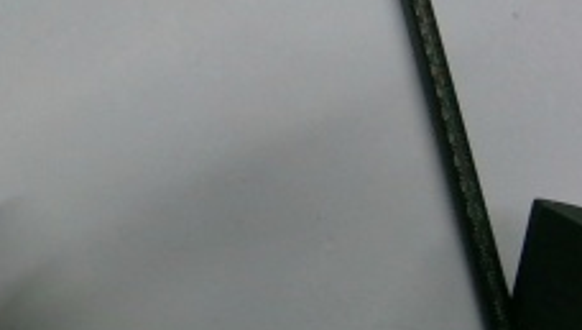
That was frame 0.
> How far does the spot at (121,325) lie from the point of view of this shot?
0.100 m.
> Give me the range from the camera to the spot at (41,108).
0.114 m.
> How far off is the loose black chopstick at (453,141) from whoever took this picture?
0.121 m.
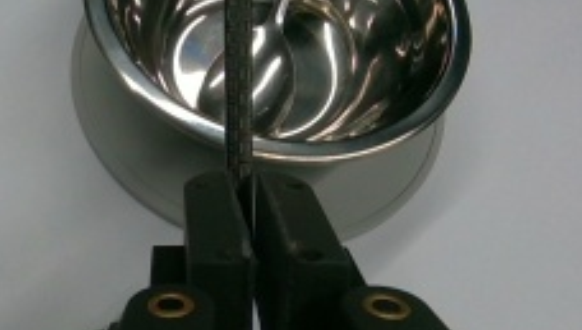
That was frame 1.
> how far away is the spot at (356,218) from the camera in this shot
0.218 m.
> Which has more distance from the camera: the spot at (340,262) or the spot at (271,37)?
The spot at (271,37).
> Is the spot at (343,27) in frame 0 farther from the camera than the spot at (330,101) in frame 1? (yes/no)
No.
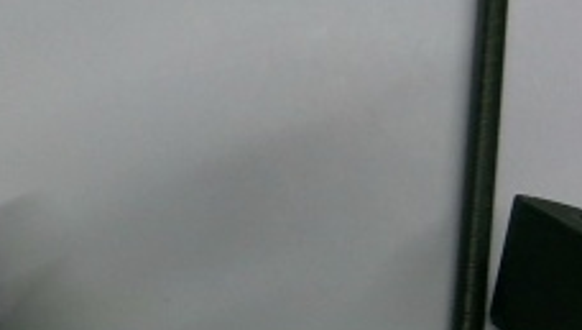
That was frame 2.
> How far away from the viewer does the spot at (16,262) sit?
0.102 m.
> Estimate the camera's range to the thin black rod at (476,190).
0.119 m.
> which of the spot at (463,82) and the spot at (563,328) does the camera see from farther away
The spot at (463,82).
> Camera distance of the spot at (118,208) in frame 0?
0.108 m.
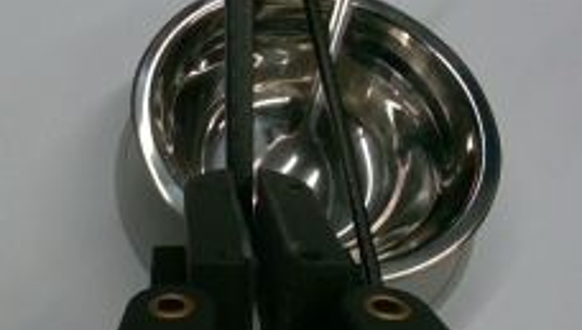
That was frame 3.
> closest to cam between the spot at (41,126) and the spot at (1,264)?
The spot at (1,264).
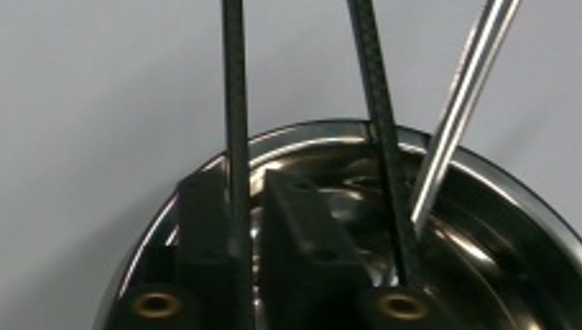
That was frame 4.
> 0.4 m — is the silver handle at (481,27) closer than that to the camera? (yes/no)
Yes.
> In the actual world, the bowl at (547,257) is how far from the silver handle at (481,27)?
0.067 m.
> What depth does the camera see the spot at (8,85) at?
0.198 m.
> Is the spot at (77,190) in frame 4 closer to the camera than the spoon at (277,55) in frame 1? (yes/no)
Yes.
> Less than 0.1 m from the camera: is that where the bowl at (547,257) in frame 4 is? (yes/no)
No.
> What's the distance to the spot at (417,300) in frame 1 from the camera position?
0.077 m.
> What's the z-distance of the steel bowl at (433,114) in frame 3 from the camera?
0.245 m.
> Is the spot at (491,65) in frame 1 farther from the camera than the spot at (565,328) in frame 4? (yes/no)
Yes.
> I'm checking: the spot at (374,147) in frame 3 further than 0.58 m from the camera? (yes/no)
No.
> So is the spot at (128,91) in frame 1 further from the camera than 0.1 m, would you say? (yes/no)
Yes.
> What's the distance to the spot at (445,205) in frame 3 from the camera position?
0.216 m.
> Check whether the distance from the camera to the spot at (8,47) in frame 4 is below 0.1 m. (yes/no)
No.
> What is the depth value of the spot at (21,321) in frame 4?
0.163 m.
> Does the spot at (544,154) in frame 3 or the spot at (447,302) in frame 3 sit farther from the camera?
The spot at (544,154) in frame 3.
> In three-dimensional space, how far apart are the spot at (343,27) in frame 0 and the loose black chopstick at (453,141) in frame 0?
0.035 m.
